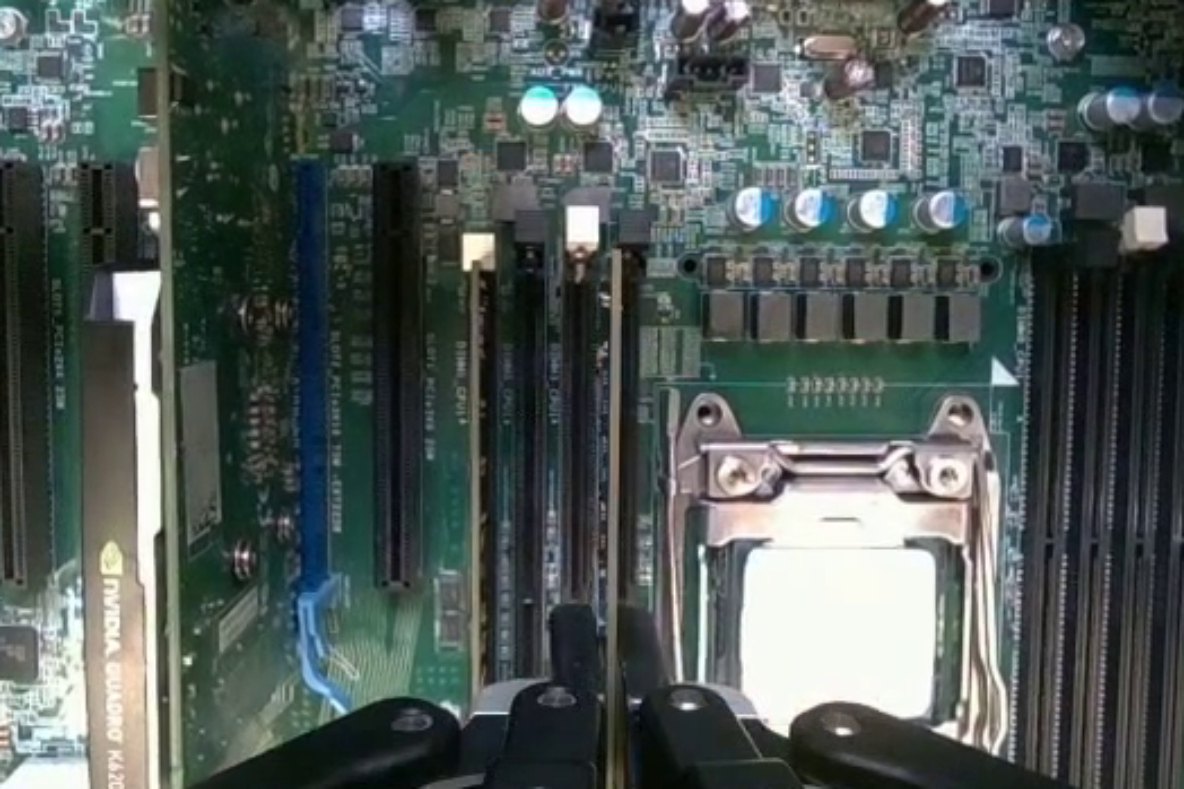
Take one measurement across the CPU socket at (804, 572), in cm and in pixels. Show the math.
True size ≈ 7.2 cm
Edge pixels: (670, 571), (997, 574)
Size in the image = √((997 − 670)² + (574 − 571)²) = 327 px
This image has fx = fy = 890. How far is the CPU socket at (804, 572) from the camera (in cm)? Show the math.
Distance from the camera = focal length × true size ÷ size in the image = 890 × 7.2 ÷ 327 = 19.6 cm
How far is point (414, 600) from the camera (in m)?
0.197
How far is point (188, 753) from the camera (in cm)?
12.9
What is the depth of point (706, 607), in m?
0.194
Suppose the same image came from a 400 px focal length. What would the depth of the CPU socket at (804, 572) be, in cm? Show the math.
Distance from the camera = focal length × true size ÷ size in the image = 400 × 7.2 ÷ 327 = 8.8 cm
